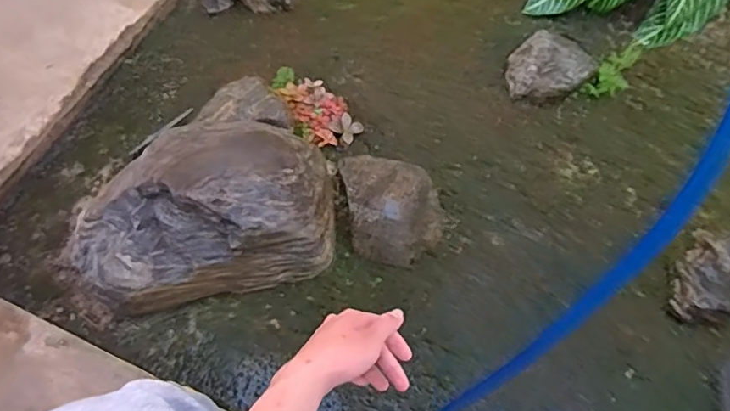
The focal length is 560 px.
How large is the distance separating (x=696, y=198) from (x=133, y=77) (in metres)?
1.28

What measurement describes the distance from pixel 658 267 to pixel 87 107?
53.31 inches

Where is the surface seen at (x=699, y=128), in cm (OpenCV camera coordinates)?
(76.1, -17.1, 141.7)

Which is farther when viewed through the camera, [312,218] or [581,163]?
[581,163]

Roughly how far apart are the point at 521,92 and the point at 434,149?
0.26 meters

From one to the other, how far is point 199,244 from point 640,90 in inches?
44.17

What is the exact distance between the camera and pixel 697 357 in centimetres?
121.7

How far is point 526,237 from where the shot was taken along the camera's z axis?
1312mm

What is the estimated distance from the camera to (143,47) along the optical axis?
4.694 feet

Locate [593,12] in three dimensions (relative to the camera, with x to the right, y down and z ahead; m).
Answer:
(0.587, -0.500, 1.601)

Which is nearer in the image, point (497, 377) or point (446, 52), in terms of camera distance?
point (497, 377)

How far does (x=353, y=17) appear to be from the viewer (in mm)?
1568

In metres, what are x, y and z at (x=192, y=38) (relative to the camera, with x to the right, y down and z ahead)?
(-0.458, -0.438, 1.480)

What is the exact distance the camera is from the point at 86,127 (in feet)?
4.23

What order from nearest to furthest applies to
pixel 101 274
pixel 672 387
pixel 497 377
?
pixel 497 377 → pixel 101 274 → pixel 672 387

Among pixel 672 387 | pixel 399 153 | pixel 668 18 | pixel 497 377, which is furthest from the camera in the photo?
pixel 668 18

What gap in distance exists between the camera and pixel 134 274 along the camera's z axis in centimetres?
105.7

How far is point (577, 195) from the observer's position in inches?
51.72

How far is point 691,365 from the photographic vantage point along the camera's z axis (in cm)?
117.4

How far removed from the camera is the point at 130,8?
144.6 centimetres

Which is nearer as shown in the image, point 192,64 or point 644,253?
point 644,253

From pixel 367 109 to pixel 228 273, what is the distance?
1.860ft

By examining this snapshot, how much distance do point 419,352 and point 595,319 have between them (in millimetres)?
376
